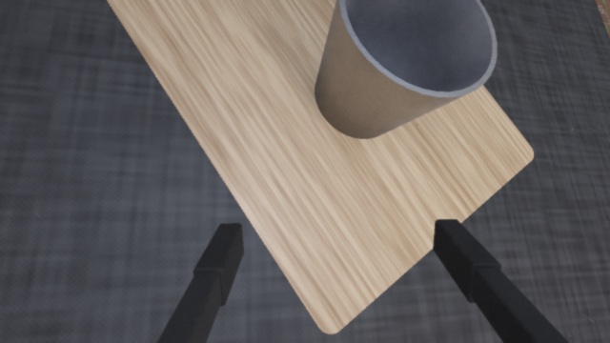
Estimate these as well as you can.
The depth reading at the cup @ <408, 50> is 0.24 metres.
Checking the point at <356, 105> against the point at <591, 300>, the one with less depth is the point at <356, 105>.
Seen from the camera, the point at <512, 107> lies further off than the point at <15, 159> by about 0.12 metres.
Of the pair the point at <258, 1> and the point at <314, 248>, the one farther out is the point at <258, 1>.
